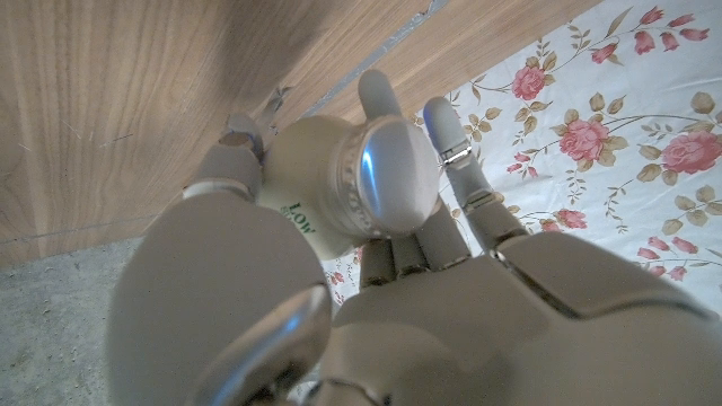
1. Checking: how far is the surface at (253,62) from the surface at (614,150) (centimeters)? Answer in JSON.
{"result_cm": 48.6}
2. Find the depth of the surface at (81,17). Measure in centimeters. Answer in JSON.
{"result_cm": 15.1}
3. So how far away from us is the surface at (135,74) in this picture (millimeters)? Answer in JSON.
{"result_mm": 202}
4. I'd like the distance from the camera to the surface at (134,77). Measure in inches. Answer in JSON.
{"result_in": 8.0}
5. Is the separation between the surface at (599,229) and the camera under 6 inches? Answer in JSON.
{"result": false}
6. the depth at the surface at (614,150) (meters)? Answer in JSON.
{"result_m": 0.361}
